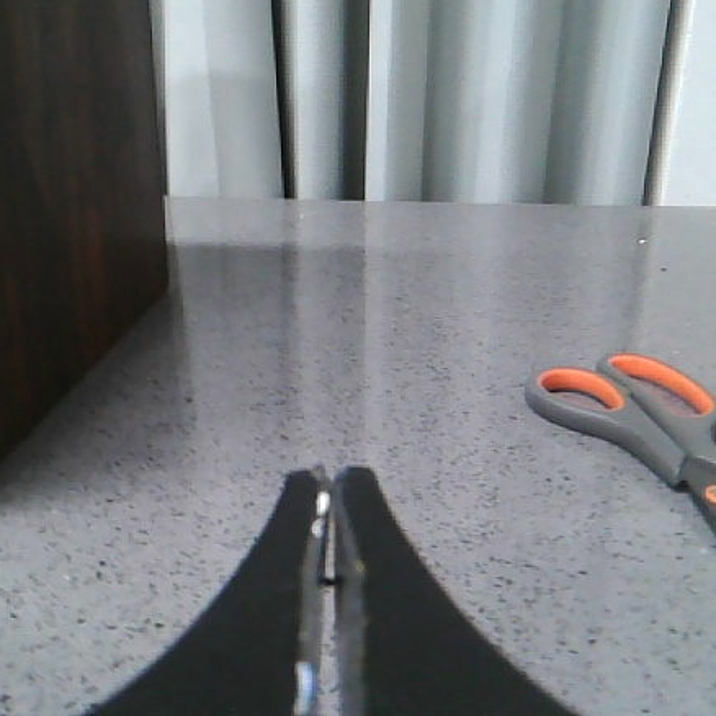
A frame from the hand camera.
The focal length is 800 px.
In image terms, is the needed movement of the orange-and-grey-handled scissors to the left or to the right to align it with the gripper?
Left

fingertips short of the orange-and-grey-handled scissors after moving the gripper 8 cm forward?
Yep

